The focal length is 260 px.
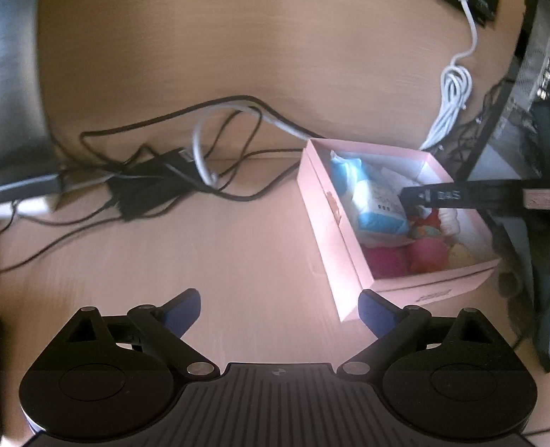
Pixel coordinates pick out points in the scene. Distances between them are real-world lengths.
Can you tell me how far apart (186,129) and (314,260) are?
0.735ft

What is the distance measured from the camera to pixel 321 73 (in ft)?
0.943

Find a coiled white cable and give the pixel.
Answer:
[454, 90]

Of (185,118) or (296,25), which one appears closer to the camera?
(296,25)

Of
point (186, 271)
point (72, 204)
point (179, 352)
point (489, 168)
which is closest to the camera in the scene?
point (179, 352)

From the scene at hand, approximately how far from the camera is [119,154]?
0.988ft

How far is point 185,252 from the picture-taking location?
25.0cm

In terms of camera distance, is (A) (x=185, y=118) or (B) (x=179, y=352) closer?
(B) (x=179, y=352)

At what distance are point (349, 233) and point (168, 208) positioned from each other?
198 mm

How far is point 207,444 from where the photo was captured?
0.035m

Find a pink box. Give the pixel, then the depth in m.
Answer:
[326,221], 0.254 m

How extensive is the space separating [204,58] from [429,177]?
0.341 m

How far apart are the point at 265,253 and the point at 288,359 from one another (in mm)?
106

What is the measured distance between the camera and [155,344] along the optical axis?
0.069 m

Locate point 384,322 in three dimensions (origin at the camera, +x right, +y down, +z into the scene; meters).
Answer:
(0.050, 0.045, 0.108)

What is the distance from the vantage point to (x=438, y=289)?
0.691 ft

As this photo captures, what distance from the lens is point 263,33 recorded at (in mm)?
239

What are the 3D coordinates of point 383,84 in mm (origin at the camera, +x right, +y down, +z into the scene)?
(149, -194, 308)

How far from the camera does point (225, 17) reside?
217mm

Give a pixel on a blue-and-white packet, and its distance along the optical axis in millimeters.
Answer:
[369, 196], 245 millimeters
